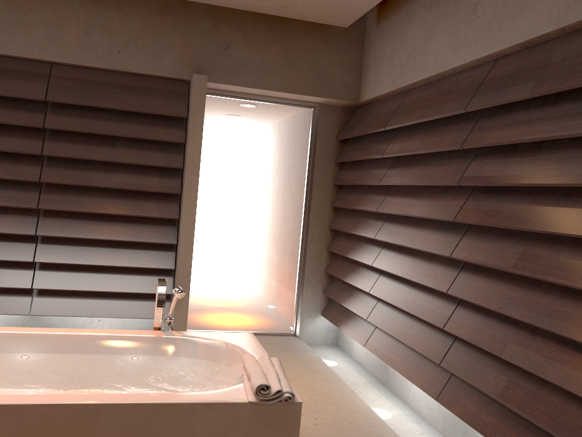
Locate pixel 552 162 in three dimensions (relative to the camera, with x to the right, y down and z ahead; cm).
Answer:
(107, -23, 228)

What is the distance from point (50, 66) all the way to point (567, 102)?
11.1 feet

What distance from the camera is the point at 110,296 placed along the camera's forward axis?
4.10m

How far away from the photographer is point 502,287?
2.54 metres

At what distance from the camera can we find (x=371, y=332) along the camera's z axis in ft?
12.8

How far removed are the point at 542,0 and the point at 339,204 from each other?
2.39 meters

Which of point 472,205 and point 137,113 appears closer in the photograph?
point 472,205

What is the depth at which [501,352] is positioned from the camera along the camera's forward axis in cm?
244

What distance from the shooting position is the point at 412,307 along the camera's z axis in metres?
3.25

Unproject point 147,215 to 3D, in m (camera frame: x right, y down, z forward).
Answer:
(-1.06, -0.02, 4.06)

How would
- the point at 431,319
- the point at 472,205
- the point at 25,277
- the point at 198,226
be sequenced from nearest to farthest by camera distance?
1. the point at 472,205
2. the point at 431,319
3. the point at 25,277
4. the point at 198,226

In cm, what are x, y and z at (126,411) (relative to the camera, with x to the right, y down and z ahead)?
(-52, 61, 175)

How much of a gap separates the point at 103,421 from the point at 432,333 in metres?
1.95

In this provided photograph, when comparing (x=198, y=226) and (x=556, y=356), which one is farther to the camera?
(x=198, y=226)

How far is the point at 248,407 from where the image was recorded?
1851 mm

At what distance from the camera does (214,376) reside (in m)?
2.33

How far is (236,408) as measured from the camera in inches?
72.5

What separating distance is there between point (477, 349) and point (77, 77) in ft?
10.6

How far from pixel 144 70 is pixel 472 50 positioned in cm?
233

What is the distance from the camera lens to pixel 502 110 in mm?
2706

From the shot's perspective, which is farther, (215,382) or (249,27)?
(249,27)

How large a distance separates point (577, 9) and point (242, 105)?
2784 mm

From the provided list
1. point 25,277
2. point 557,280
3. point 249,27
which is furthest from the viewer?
point 249,27
